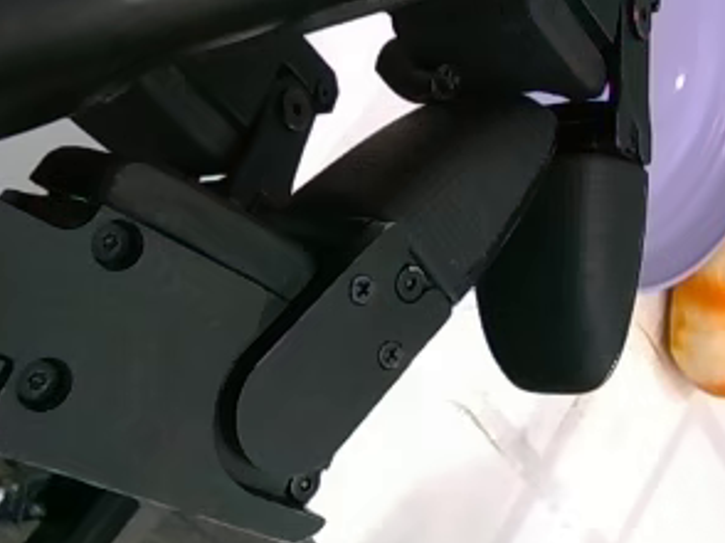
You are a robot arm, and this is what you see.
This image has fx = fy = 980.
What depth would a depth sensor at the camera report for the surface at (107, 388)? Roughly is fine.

9 cm

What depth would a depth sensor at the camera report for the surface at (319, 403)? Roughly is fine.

10 cm

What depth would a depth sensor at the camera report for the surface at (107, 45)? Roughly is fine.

7 cm

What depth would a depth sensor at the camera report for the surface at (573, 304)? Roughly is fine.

13 cm

